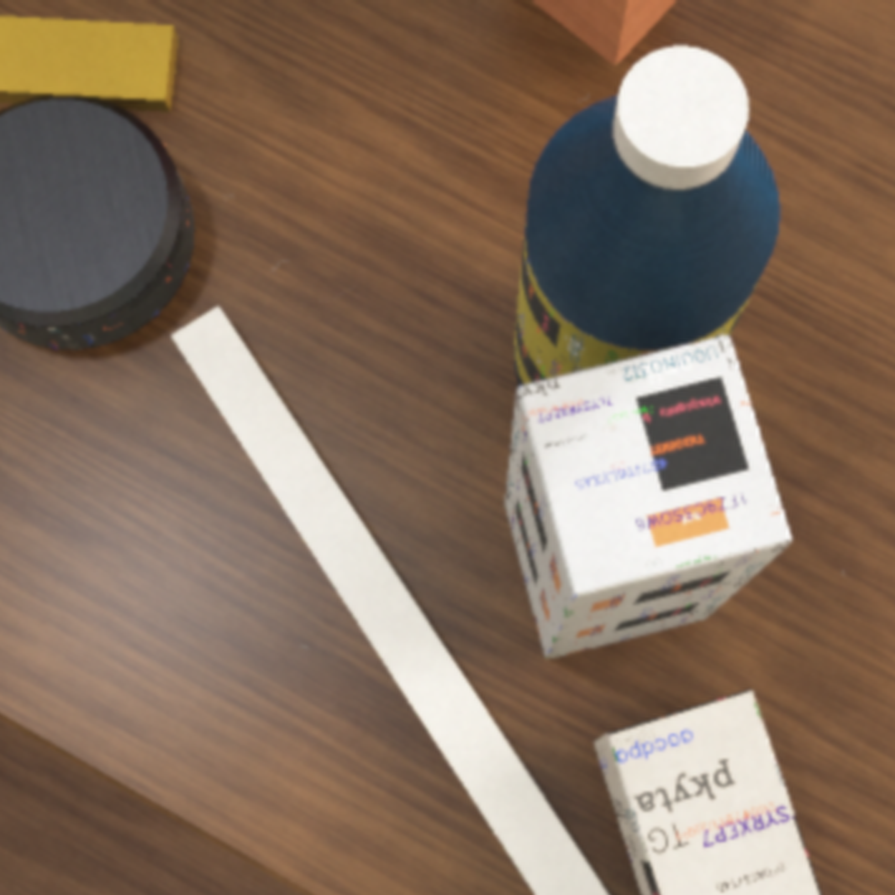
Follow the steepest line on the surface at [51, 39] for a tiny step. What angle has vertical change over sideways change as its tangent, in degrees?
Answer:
0°
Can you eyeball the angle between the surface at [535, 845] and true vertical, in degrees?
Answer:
90°
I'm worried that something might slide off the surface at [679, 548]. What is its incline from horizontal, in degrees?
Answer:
0°
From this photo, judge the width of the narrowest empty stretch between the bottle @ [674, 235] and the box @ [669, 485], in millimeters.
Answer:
8 mm
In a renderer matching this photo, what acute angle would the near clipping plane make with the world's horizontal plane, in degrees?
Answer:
13°
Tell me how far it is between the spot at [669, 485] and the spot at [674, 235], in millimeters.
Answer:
62 mm
